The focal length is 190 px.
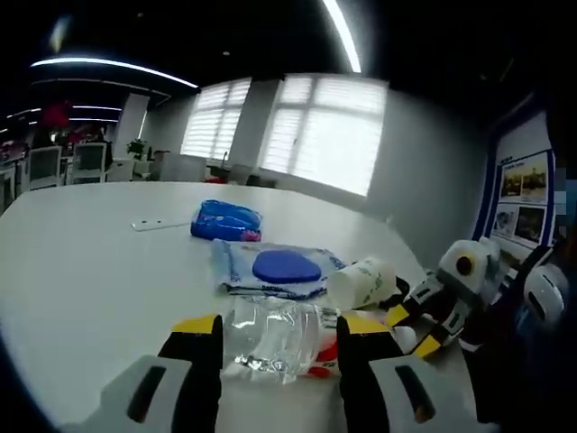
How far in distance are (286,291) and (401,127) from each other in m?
2.518

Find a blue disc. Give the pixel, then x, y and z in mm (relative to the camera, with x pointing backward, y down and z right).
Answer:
(283, 268), at (-272, 57, -3)

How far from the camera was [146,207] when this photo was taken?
1.337 feet

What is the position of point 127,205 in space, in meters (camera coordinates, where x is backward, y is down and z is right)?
(-0.375, -0.062, -0.419)

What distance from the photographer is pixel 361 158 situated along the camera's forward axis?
2155mm

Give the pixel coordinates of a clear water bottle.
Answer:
(270, 342)

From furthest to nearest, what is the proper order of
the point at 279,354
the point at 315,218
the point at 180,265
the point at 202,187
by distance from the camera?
the point at 202,187 → the point at 315,218 → the point at 180,265 → the point at 279,354

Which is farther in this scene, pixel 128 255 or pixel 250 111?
pixel 250 111

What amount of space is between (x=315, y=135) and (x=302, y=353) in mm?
2712

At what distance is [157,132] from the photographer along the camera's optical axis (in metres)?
3.996

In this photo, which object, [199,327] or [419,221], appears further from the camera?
[419,221]

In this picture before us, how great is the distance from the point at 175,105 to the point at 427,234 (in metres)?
5.943

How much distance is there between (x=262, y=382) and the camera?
0.361 ft

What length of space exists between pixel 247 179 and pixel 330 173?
1067mm

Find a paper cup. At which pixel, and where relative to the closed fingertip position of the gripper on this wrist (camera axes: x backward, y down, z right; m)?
[361,280], offset (-0.089, 0.012, 0.094)

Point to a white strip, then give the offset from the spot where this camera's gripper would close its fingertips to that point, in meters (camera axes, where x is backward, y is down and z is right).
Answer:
[153, 223], offset (-0.201, -0.061, -0.269)

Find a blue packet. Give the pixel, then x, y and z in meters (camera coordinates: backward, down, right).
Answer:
[225, 221], at (-0.351, -0.014, -0.113)

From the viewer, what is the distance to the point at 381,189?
2.052m

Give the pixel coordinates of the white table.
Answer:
(90, 271)

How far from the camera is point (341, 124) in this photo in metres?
2.213

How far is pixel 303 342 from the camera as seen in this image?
0.110 m

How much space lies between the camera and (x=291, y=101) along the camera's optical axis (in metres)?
2.511

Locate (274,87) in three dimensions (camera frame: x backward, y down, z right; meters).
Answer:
(-2.539, -2.332, -0.182)
